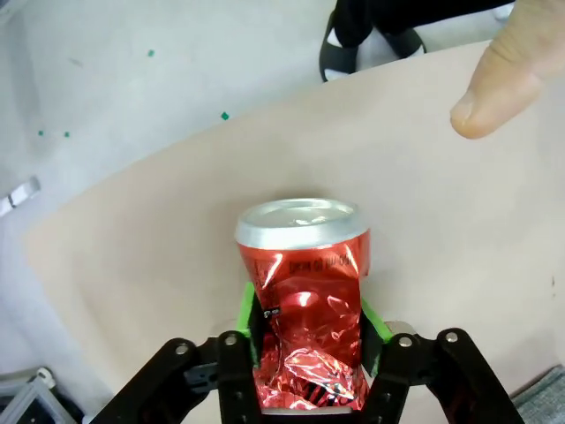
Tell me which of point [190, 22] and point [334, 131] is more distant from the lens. point [190, 22]
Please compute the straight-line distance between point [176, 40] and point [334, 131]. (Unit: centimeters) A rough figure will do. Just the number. 101
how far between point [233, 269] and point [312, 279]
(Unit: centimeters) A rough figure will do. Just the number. 6
